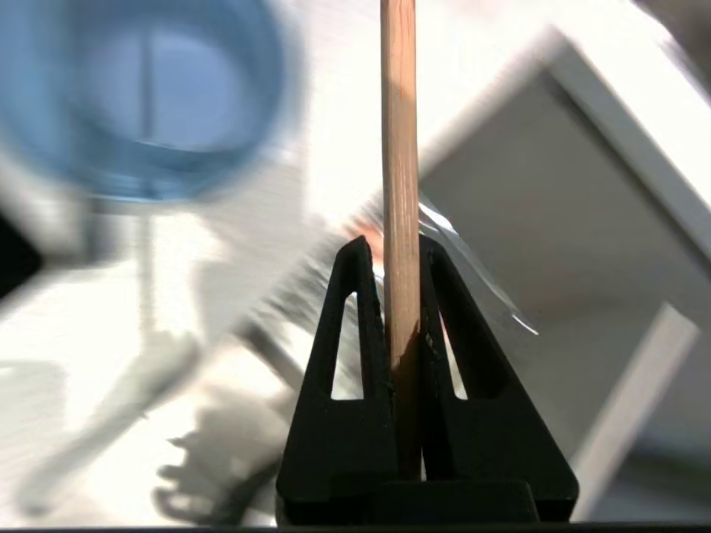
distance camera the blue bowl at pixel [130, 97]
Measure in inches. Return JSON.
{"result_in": 12.2}
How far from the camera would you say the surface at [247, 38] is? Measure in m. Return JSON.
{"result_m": 0.336}
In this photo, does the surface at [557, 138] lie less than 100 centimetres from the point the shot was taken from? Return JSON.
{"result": true}
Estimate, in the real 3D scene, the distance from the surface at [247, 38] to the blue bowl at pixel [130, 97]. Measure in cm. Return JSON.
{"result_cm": 9.0}
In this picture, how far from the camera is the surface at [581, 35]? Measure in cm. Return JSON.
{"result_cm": 47.5}
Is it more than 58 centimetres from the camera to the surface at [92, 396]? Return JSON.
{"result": false}
